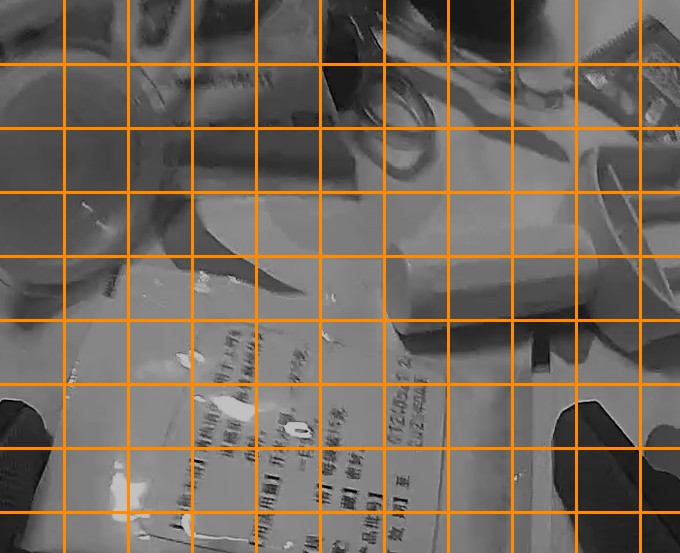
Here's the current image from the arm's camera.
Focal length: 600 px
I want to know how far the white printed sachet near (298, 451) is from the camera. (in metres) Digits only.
0.107
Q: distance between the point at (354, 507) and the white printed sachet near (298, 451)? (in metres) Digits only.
0.015
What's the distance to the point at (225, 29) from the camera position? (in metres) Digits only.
0.125
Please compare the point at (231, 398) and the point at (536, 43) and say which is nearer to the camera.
point at (231, 398)
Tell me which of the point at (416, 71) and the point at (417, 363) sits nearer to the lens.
point at (417, 363)
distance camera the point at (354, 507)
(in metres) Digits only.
0.103
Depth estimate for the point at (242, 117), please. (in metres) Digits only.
0.133
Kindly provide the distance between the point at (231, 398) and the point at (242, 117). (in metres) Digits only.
0.064
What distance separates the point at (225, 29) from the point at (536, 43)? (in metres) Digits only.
0.116
